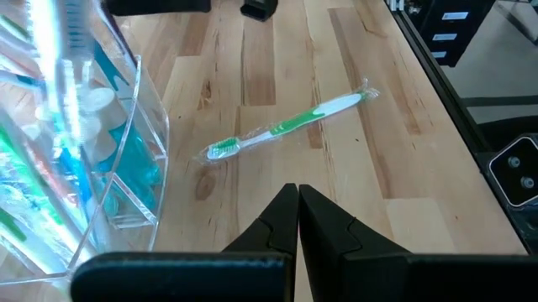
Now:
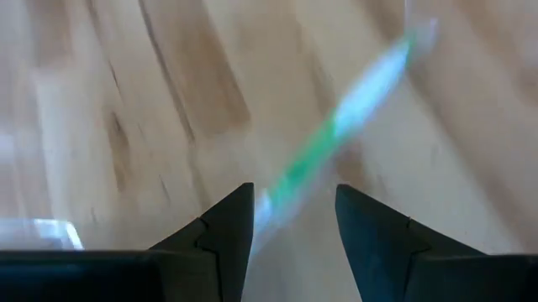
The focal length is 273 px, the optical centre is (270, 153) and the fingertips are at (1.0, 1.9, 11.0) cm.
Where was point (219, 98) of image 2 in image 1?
[264, 92]
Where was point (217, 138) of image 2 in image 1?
[255, 106]
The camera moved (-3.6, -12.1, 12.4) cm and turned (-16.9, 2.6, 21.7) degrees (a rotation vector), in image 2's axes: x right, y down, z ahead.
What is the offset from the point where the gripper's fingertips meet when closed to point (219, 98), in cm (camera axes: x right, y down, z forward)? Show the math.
Match in image 1: (264, 92)
Lens distortion: small
Without the rotation = (264, 92) rotated by (16.9, -2.6, -21.7) degrees = (209, 10)
Parallax in y = 10 - 98 = -88 px
Pixels from centre = 10 - 153 = -143 px
Depth = (focal length * move down - pixels from centre * move ahead) / parallax = (273 * (-12.1) - (-143) * 12.4) / (-88) = (-3303.3 - (-1773.2)) / (-88) = -1530.1 / (-88) = 17.4 cm
Right of the camera = (x - centre x) * depth / focal length = (219 - 270) * 17.4 / 273 = -3.3 cm
Down from the camera = (y - centre y) * depth / focal length = (98 - 153) * 17.4 / 273 = -3.5 cm
Offset = (right, down, depth) - fingertips = (-3.3, -3.5, 17.4) - (1.0, 1.9, 11.0) = (-4.3, -5.4, 6.4) cm
Would the fingertips close on that exact spot? no
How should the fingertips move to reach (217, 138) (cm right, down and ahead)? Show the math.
Match in image 1: (255, 106)
Lens distortion: small
Without the rotation = (255, 106) rotated by (16.9, -2.6, -21.7) degrees = (206, 30)
Parallax in y = 30 - 138 = -108 px
Pixels from centre = 30 - 153 = -123 px
Depth = (focal length * move down - pixels from centre * move ahead) / parallax = (273 * (-12.1) - (-123) * 12.4) / (-108) = (-3303.3 - (-1525.2)) / (-108) = -1778.1 / (-108) = 16.5 cm
Right of the camera = (x - centre x) * depth / focal length = (217 - 270) * 16.5 / 273 = -3.2 cm
Down from the camera = (y - centre y) * depth / focal length = (138 - 153) * 16.5 / 273 = -0.9 cm
Offset = (right, down, depth) - fingertips = (-3.2, -0.9, 16.5) - (1.0, 1.9, 11.0) = (-4.2, -2.8, 5.5) cm
Would the fingertips close on that exact spot? no
